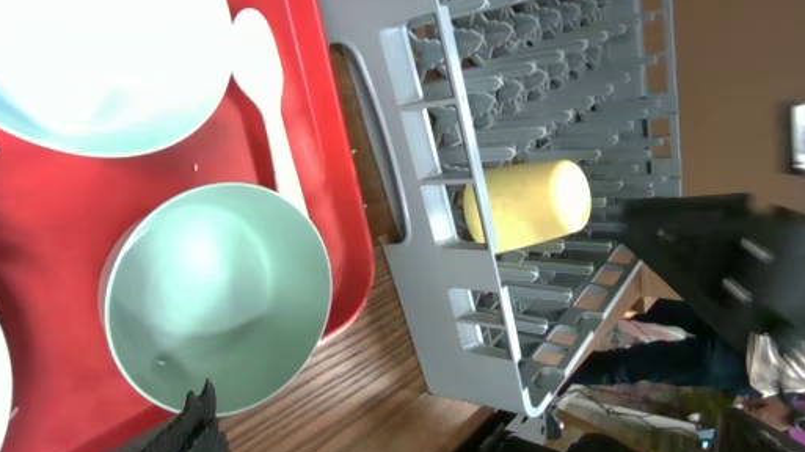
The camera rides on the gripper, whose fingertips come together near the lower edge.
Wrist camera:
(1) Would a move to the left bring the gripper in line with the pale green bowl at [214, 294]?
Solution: yes
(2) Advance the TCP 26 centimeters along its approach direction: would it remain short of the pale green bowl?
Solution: no
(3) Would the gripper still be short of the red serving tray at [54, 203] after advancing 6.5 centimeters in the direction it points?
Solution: yes
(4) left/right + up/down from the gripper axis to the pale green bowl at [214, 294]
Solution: left by 14.7 centimeters, down by 7.8 centimeters
